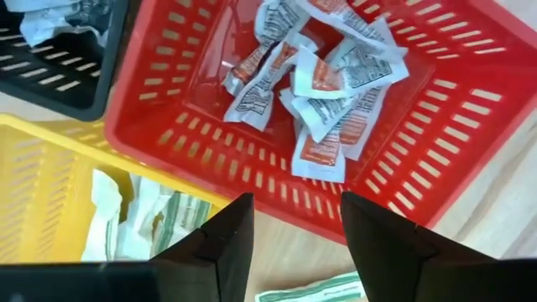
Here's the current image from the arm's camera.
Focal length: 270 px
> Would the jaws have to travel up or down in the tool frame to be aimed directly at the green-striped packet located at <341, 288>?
down
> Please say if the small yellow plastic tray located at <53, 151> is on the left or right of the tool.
left
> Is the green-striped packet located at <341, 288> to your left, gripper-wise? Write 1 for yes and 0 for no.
0
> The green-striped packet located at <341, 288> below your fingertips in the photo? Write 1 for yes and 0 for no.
1
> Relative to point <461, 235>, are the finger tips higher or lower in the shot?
higher
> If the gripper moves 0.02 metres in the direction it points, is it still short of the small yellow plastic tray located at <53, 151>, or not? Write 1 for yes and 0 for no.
1
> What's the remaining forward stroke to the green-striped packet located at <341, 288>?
71 millimetres
